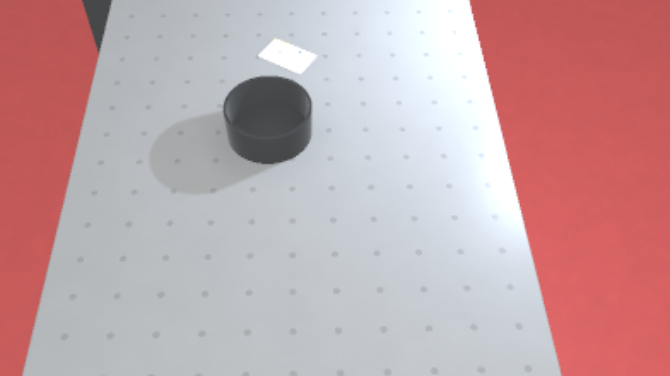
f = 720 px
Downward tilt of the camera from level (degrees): 52
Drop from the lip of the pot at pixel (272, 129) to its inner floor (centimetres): 5.2
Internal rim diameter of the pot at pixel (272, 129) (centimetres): 12.1
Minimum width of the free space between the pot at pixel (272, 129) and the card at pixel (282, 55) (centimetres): 7.0
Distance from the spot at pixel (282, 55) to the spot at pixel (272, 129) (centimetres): 17.0
